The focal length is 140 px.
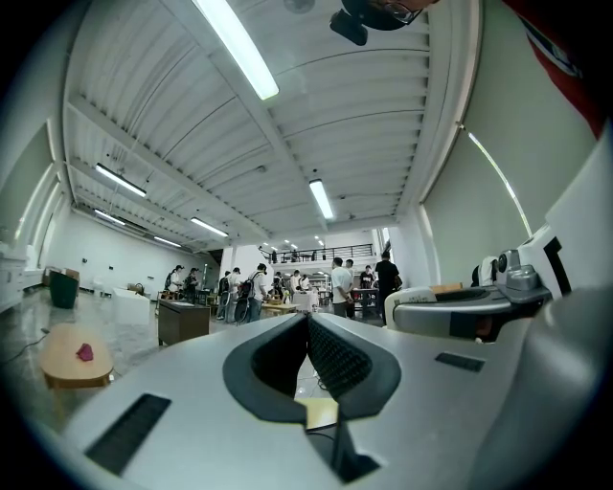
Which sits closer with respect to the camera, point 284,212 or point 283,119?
point 283,119

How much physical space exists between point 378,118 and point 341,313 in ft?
10.609

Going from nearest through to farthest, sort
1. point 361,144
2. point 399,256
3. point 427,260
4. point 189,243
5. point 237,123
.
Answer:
point 237,123 → point 361,144 → point 427,260 → point 399,256 → point 189,243

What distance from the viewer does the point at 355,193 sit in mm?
3057

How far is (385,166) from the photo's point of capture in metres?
2.273

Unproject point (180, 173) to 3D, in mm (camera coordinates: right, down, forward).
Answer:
(-2484, -1400, 2128)

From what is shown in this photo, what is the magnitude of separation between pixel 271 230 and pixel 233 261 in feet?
5.434

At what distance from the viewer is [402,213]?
3.313m

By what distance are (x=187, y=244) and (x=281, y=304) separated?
4.087m

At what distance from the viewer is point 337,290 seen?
256.9 cm

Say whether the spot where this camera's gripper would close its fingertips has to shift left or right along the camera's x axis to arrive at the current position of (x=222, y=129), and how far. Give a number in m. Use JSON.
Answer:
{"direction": "left", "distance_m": 1.203}

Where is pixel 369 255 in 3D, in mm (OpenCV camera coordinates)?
(2006, 330, 4485)

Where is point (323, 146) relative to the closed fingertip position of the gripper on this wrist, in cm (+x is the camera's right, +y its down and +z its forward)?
(23.6, -157.1, 187.0)

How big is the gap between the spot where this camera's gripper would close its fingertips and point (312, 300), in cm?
482.9

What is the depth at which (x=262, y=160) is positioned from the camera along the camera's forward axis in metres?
2.167

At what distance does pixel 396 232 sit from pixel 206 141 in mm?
4792

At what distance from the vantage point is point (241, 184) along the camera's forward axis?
2673 mm

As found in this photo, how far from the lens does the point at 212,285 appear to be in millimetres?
4533

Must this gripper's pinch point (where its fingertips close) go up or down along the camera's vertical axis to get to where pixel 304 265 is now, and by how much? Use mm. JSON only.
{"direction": "down", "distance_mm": 617}

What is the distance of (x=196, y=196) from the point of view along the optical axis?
2.584 m

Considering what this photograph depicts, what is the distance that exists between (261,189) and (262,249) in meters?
2.368

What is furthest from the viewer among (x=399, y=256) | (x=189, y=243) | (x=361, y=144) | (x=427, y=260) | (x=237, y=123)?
(x=189, y=243)

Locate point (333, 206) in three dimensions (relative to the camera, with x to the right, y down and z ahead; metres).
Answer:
(0.660, -0.972, 3.526)

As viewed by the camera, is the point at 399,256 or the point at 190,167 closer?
the point at 190,167

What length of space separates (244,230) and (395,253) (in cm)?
472.5

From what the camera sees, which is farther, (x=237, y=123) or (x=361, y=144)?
(x=361, y=144)

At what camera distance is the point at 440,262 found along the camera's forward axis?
2.193 m
